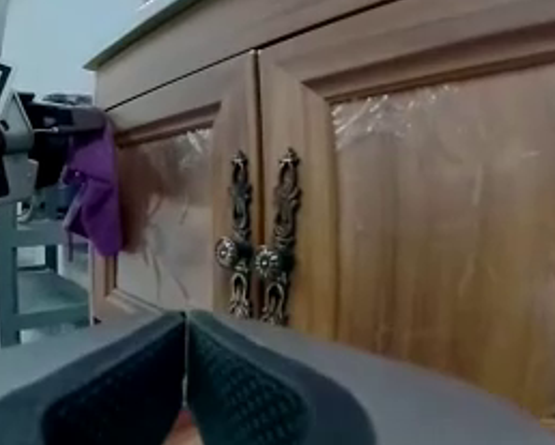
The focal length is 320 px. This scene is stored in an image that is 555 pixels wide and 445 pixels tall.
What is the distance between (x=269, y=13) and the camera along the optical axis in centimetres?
21.4

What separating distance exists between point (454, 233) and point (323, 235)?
0.077m

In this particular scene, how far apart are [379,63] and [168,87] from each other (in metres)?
0.202

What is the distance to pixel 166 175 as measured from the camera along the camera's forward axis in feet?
1.003

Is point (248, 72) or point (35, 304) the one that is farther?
point (35, 304)

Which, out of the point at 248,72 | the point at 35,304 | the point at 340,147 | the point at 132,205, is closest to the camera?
the point at 340,147

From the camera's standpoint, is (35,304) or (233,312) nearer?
(233,312)

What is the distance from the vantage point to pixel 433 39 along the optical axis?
0.531 feet

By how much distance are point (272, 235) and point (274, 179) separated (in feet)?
0.127

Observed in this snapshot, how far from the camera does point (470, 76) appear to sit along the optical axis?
161mm

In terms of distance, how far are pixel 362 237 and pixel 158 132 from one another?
22.3cm

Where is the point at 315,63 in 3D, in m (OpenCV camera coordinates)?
(0.029, -0.103, 0.202)

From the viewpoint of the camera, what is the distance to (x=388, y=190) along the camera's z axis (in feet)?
0.637

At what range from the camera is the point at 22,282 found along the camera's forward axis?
1.066 m

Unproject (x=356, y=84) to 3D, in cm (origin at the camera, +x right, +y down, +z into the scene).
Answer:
(5.1, -8.2, 19.3)

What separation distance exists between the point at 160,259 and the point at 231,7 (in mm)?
251

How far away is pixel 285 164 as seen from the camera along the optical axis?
8.64 inches

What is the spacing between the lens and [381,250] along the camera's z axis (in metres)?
0.200

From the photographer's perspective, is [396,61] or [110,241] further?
[110,241]

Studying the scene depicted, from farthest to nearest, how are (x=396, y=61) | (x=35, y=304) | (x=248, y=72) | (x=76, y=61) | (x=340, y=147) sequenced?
(x=76, y=61)
(x=35, y=304)
(x=248, y=72)
(x=340, y=147)
(x=396, y=61)

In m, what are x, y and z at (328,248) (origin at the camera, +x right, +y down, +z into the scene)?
(0.032, 0.017, 0.214)

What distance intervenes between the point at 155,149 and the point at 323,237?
0.660ft

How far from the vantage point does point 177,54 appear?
0.275 metres
